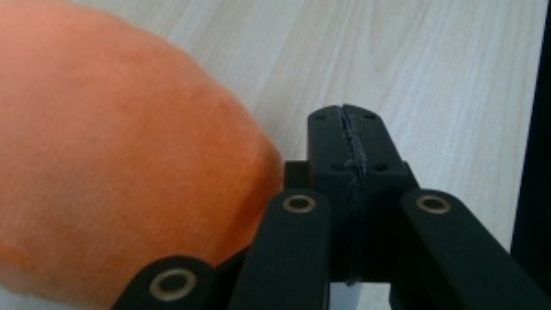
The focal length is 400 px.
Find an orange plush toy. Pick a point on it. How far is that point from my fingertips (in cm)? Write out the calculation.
Where the fingertips would meet: pixel (340, 141), depth: about 11.4 cm
Orange plush toy: pixel (98, 165), depth: about 8.7 cm
Ahead = object depth - fingertip depth = 8.7 - 11.4 = -2.7 cm
Right of the fingertips: about -5.5 cm
Down from the fingertips: about 0.4 cm
Total distance = sqrt(ahead^2 + right^2 + down^2) = sqrt((-2.7)^2 + (-5.5)^2 + 0.4^2) = 6.1 cm
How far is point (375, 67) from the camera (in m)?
0.164
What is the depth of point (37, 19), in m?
0.097
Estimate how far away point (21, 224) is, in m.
0.082
